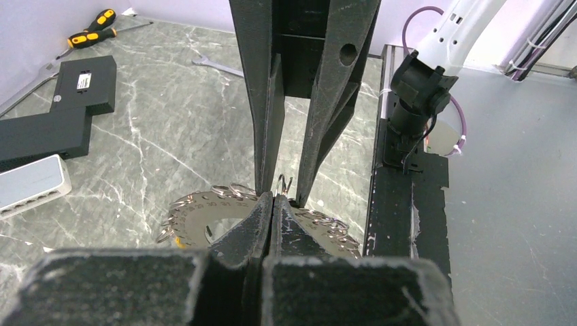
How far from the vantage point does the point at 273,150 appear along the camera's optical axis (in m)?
0.157

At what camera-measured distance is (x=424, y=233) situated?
1.414 feet

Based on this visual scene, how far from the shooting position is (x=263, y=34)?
13.6 centimetres

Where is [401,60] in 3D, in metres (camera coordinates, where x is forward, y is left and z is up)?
(0.698, -0.272, 0.251)

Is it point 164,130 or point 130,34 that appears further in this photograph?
point 130,34

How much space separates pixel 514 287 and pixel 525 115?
1.263 ft

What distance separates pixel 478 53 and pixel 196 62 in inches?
26.21

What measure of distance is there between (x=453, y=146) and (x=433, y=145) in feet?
0.119

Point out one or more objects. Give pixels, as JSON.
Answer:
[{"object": "keyring", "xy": [187, 214]}]

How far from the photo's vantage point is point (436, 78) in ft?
1.371

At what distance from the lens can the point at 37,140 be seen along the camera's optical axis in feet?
1.578

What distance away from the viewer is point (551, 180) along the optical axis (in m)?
0.501

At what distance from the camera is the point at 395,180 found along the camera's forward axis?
0.489 metres

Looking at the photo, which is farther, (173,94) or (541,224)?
(173,94)

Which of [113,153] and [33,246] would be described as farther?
[113,153]

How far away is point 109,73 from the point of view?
1.953 feet

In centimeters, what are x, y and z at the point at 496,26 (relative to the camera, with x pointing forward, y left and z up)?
(64.2, -46.1, 30.7)

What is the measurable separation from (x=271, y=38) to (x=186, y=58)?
0.613 metres
